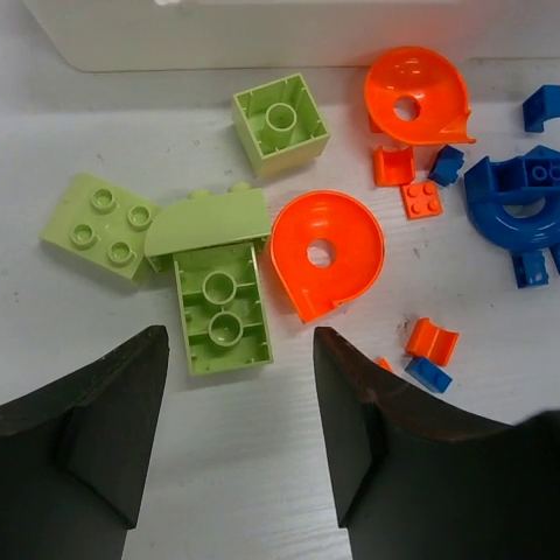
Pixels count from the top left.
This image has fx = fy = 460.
Does the orange disc at 413,75 have a width smaller than 3 inches? True or false?
Answer: True.
The orange disc at 413,75 stays where it is. Does the green brick at 278,121 need to be moved left or right to reach it?
Answer: Right.
Is the width of the green brick at 278,121 smaller than 0.9 inches? True or false?
Answer: False.
